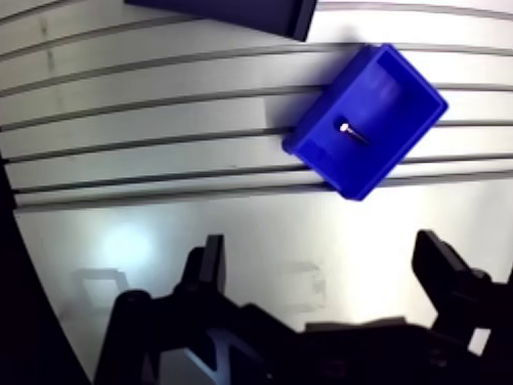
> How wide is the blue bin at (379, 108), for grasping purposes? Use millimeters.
116 millimeters
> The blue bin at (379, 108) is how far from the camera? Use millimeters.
461 millimeters
